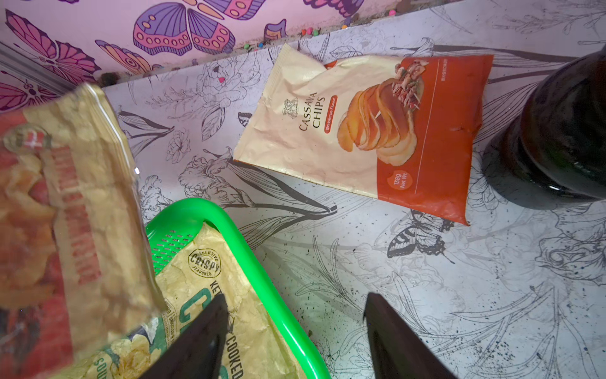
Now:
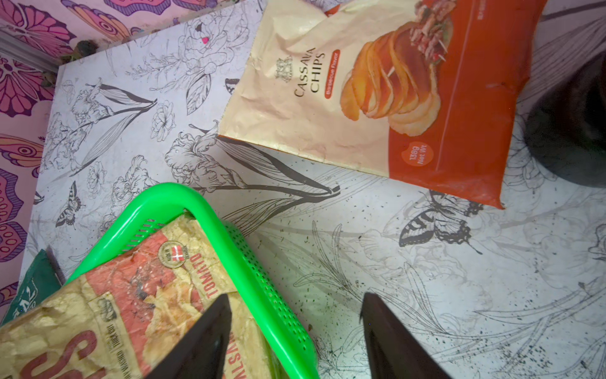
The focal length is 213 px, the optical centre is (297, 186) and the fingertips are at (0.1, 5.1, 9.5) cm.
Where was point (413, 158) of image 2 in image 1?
[396, 183]
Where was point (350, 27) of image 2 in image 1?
[345, 78]
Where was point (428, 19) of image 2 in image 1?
[405, 77]
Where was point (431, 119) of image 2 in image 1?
[410, 153]
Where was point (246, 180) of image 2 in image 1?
[254, 199]
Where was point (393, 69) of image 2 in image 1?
[379, 113]
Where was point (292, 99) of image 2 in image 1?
[297, 133]
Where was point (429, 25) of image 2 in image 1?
[406, 82]
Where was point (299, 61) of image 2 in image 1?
[303, 102]
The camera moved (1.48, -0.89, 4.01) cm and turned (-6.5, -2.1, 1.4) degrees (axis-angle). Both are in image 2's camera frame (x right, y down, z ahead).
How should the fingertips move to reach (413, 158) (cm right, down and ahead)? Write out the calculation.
In image 1: (396, 183)
Lens distortion: small
With the camera's turn undone = (396, 183) rotated by (6.5, 2.1, -1.4) degrees = (406, 156)
Shift in x = 406 - 413 = -7 px, too small to triangulate
Estimated depth ~ 19.9 cm
Right of the camera ~ 10.8 cm
Down from the camera ~ -2.4 cm
Offset = (right, down, depth) - fingertips = (10.8, -2.4, 19.9) - (0.1, 5.1, 9.5) = (10.7, -7.5, 10.4) cm
Is that point where the fingertips would close? no
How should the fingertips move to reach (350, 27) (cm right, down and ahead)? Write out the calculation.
In image 1: (345, 78)
Lens distortion: small
With the camera's turn undone = (345, 78) rotated by (6.5, 2.1, -1.4) degrees = (354, 43)
Shift in y = 43 - 27 = 16 px
Pixels from centre = 43 - 186 = -143 px
Depth = (focal length * move down - pixels from centre * move ahead) / shift = (213 * (-0.89) - (-143) * 4.01) / 16 = (-189.57 - (-573.43)) / 16 = 383.86 / 16 = 24.0 cm
Right of the camera ~ 5.9 cm
Down from the camera ~ -16.7 cm
Offset = (right, down, depth) - fingertips = (5.9, -16.7, 24.0) - (0.1, 5.1, 9.5) = (5.8, -21.8, 14.5) cm
Is that point where the fingertips would close? no
